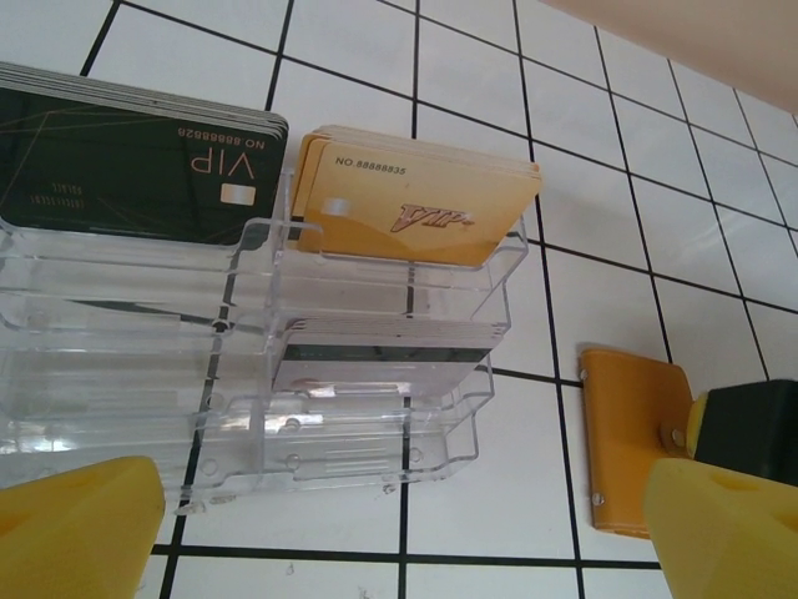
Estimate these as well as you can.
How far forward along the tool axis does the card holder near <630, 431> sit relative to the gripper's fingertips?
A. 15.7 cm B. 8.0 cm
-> A. 15.7 cm
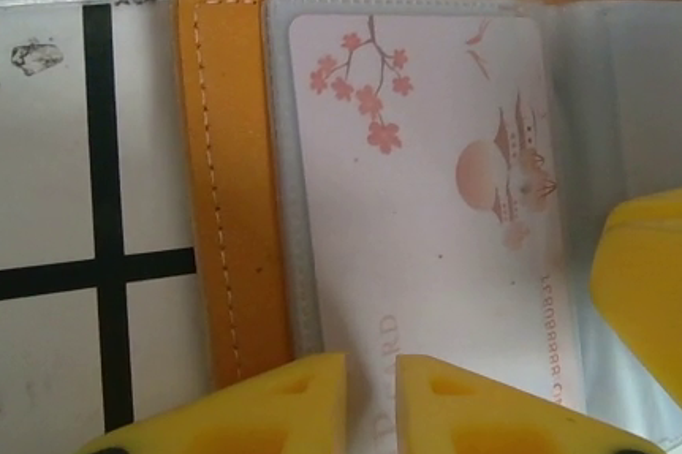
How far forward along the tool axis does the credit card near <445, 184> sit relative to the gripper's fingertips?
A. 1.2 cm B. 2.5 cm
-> B. 2.5 cm
